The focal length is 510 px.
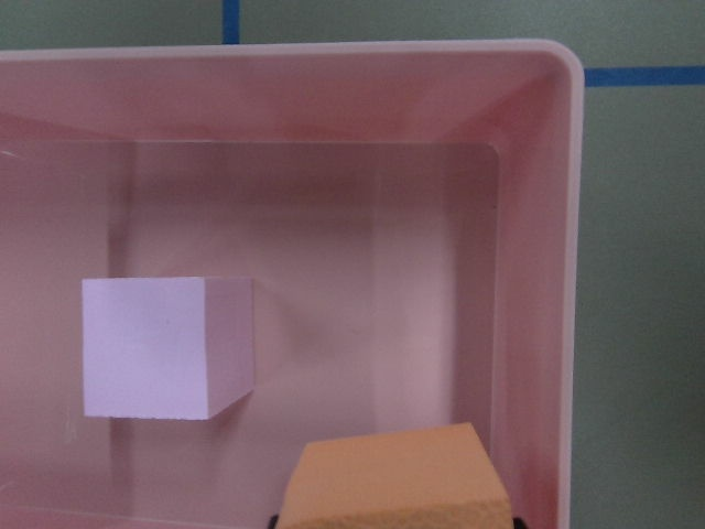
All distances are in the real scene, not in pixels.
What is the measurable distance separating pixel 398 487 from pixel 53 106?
0.24 metres

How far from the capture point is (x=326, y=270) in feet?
0.93

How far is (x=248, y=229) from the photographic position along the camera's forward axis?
28.9 cm

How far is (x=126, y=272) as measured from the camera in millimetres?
298

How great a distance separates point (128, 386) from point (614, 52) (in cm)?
29.6

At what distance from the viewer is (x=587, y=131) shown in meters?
0.27

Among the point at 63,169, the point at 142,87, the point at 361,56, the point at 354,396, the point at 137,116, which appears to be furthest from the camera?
the point at 63,169

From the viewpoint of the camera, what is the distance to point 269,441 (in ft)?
0.94

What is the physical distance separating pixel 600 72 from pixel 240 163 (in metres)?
0.20

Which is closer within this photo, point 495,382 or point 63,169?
point 495,382

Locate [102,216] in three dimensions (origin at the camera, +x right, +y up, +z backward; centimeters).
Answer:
(-14.7, 2.7, -30.0)

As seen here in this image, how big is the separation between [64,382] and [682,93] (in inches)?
15.04

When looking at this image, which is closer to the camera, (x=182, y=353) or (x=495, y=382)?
(x=182, y=353)

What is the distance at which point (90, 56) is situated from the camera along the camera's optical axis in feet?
0.65

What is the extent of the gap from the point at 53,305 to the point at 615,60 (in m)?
0.35

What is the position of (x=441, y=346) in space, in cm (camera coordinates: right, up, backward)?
(4.8, -4.6, -27.7)

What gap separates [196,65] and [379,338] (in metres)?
0.16

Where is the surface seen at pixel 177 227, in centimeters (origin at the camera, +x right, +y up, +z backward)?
(-10.1, 2.0, -29.4)

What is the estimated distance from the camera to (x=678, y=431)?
0.27 meters

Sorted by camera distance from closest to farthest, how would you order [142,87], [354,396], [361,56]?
[361,56]
[142,87]
[354,396]

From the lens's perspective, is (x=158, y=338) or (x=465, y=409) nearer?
(x=158, y=338)

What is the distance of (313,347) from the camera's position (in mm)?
285

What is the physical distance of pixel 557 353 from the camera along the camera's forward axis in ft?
0.59
